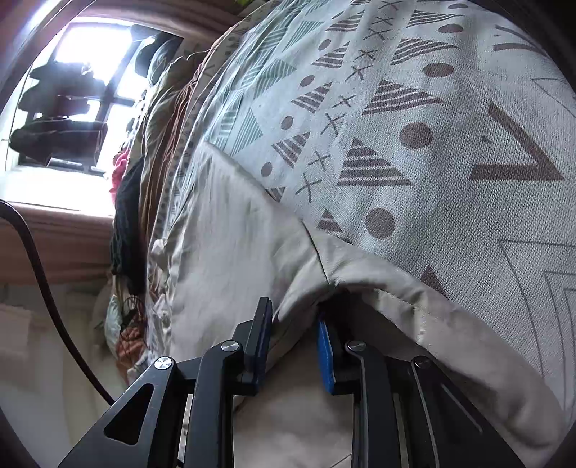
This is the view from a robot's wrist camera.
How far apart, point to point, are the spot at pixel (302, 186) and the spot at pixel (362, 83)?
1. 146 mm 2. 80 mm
2.
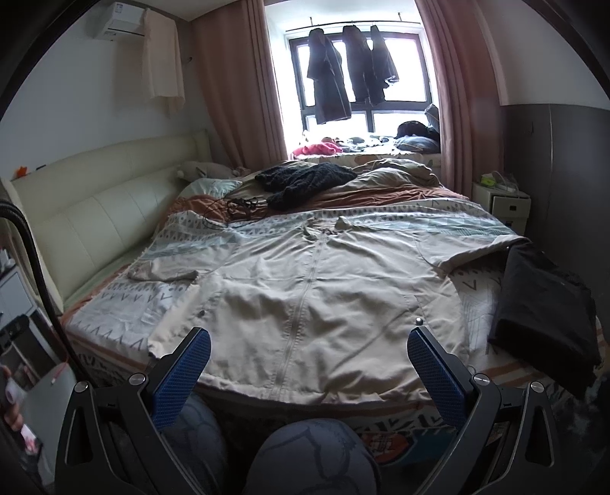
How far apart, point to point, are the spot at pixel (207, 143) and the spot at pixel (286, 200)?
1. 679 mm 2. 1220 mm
2.
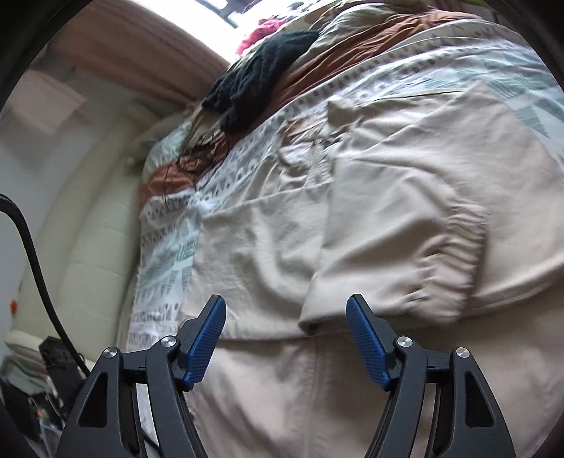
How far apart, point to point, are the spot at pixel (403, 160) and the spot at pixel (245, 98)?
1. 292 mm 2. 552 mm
2.
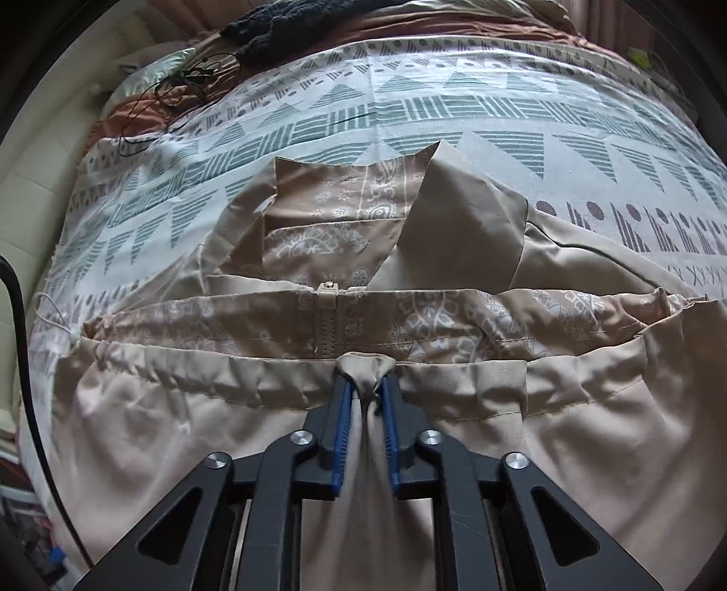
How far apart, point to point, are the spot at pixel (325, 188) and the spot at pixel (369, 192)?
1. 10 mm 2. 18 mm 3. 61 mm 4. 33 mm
4.
